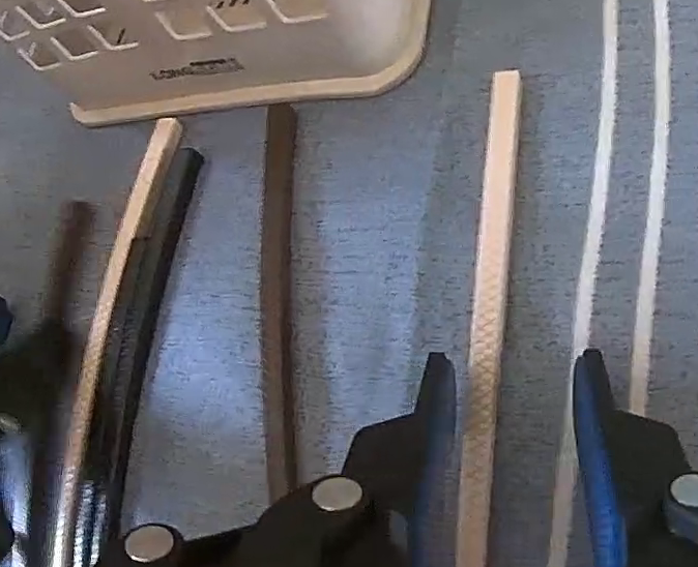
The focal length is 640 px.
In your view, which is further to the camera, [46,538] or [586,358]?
[46,538]

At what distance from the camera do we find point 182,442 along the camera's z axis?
0.532 ft

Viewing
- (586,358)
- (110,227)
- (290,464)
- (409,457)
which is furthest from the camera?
(110,227)

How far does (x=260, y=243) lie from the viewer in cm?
17.2

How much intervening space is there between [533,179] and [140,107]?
0.14 meters

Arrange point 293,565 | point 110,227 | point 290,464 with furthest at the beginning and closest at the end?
1. point 110,227
2. point 290,464
3. point 293,565

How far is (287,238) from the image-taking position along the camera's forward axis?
0.552ft

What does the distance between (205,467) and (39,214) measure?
113mm

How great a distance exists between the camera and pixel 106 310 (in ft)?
0.60

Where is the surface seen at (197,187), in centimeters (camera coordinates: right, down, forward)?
(-4.6, -2.7, 18.7)

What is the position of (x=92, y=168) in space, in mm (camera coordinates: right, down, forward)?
(-91, -37, 208)

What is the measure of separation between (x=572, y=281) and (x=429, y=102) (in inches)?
2.51

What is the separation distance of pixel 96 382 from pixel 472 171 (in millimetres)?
122

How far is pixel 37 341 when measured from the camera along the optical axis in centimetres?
19.1

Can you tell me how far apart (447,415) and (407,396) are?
0.03m

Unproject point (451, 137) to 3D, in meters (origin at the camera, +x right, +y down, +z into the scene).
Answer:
(0.026, -0.038, 0.160)

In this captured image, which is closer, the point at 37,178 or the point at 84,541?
the point at 84,541

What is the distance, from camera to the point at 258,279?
0.17 metres

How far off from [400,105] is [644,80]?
66mm

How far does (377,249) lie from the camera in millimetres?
158

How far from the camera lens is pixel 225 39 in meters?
0.17

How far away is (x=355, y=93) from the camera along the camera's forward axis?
17.5 centimetres
